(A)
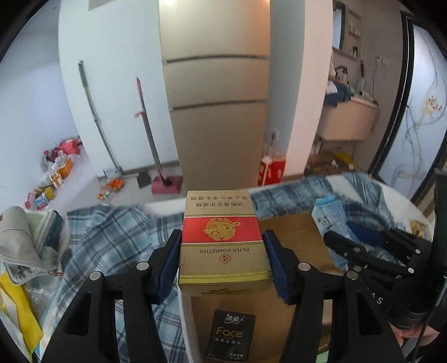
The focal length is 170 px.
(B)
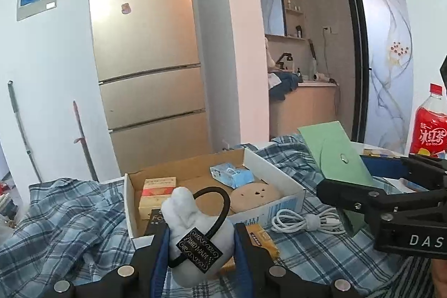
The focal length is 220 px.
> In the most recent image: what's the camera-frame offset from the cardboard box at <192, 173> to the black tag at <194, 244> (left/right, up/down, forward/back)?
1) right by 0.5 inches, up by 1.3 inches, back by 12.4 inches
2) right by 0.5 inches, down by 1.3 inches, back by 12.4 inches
2
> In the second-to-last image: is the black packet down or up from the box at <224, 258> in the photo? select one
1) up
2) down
2
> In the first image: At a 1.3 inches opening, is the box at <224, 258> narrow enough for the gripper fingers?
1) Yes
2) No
2
